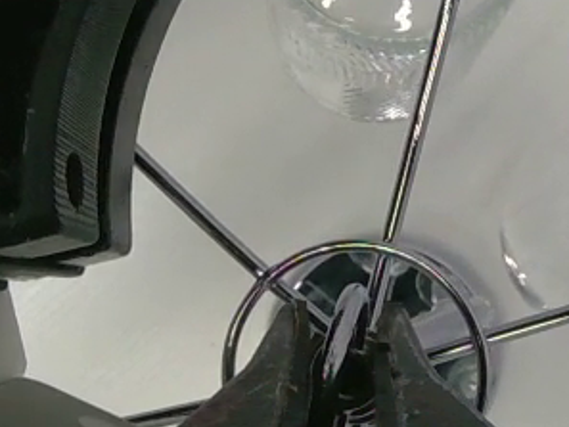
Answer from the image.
Prompt: Between the surface at (52, 246) and the surface at (456, 330), which is nearer the lens?
Response: The surface at (52, 246) sits closer.

Prompt: What's the depth of the surface at (338, 146) in this frame?
Response: It's 498 mm away.

Prompt: Based on this photo, what's the distance between the surface at (274, 131) and the surface at (52, 246)?
Response: I get 406 mm.

Prompt: Say whether the surface at (274, 131) is located less than 370 mm from the camera that shot this. Write 1 for yes and 0 for no.
Response: 0

Prompt: Say the depth of the surface at (508, 251).
Response: I'd estimate 470 mm.

